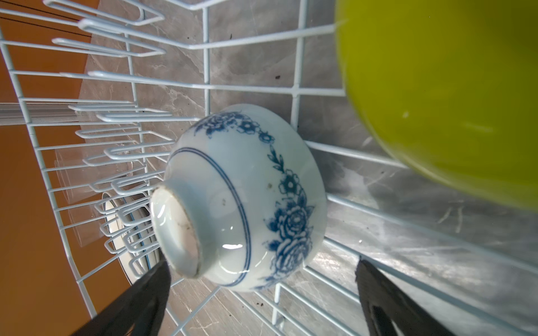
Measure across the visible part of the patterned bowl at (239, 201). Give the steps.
Physical size ≈ 8.8 cm
Edges: (197, 122), (275, 282)
Size in pixels = √((275 - 197)² + (282 - 122)²) = 178 px
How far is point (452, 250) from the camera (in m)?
0.096
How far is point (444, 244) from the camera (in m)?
0.097
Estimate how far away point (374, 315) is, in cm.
8.1
